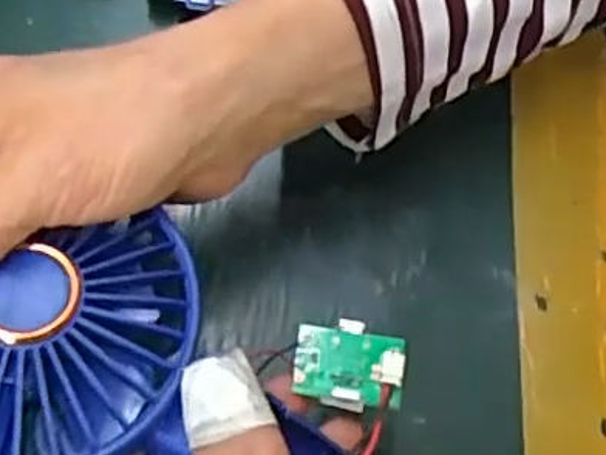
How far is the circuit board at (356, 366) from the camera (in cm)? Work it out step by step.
Edges: (292, 366), (406, 366)
Actual size ≈ 3.2 cm
Size in pixels = 406 - 292 = 114 px
Focal length ≈ 890 px
Distance = focal length * actual size / size in pixels = 890 * 3.2 / 114 = 25.0 cm
